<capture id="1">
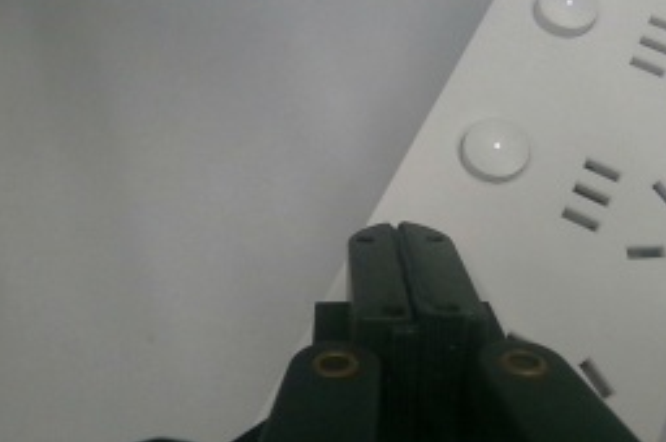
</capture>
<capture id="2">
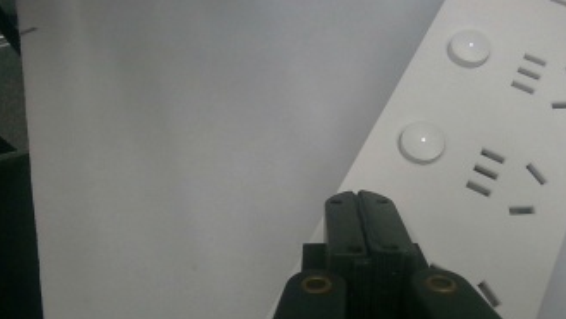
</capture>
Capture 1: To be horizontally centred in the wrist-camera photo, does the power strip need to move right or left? left
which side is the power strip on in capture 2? right
